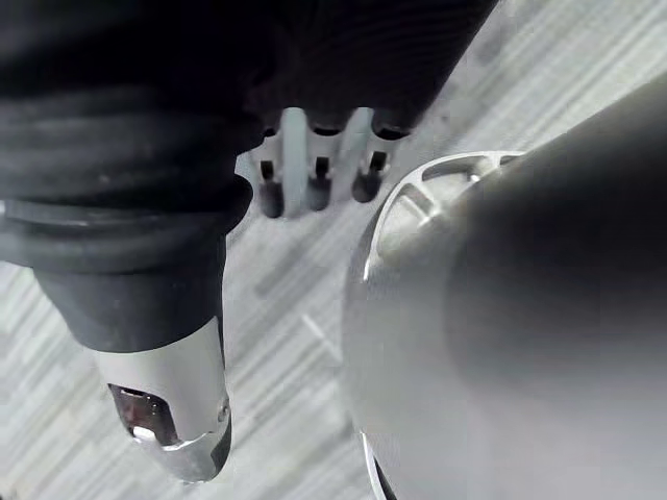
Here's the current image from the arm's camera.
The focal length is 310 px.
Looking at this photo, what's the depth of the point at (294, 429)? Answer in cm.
approx. 58.5 cm

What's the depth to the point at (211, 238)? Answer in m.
approx. 0.061 m

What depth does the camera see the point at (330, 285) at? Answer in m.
approx. 0.569 m

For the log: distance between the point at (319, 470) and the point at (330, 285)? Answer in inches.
approx. 13.3 in

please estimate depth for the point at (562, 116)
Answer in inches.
approx. 18.3 in

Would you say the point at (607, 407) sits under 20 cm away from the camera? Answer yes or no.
yes

